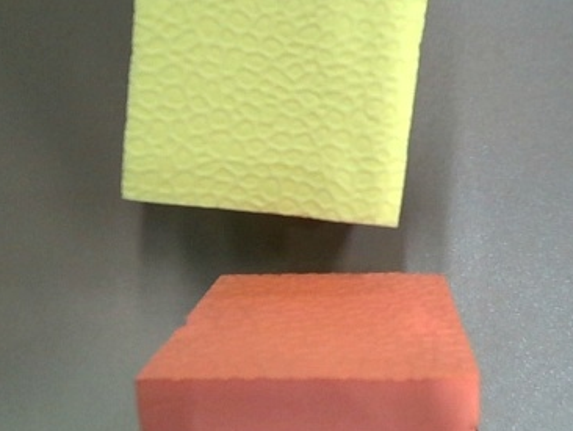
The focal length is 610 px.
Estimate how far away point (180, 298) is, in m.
0.20
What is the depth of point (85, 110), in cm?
19.2
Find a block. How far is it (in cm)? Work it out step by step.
Pixel: (312, 403)
Edge pixels: (141, 423), (476, 423)
Size in pixels = 476 - 141 = 335 px
True size: about 5.9 cm
Depth = focal length * true size / size in pixels = 610 * 5.9 / 335 = 10.7 cm
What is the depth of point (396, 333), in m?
0.13
